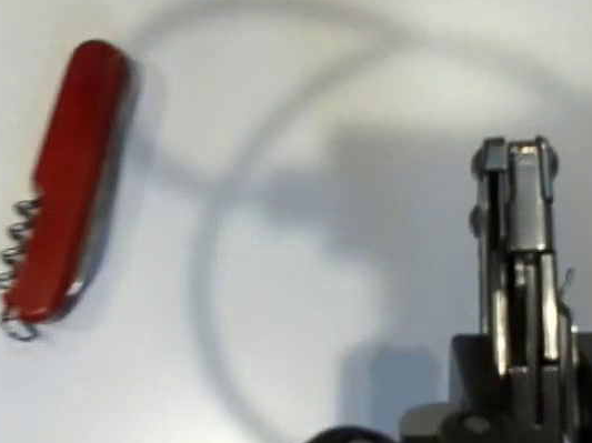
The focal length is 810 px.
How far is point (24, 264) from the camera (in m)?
0.252
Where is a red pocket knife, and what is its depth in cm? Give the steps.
Position in the image: (71, 180)
Edges: (26, 339), (113, 46)
Apparent size = √((113 − 26)² + (339 − 46)²) = 306 px
True size ≈ 9.9 cm
Distance from the camera = focal length × true size ÷ apparent size = 810 × 9.9 ÷ 306 = 26.2 cm
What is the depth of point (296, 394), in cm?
26.9
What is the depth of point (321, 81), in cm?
27.5
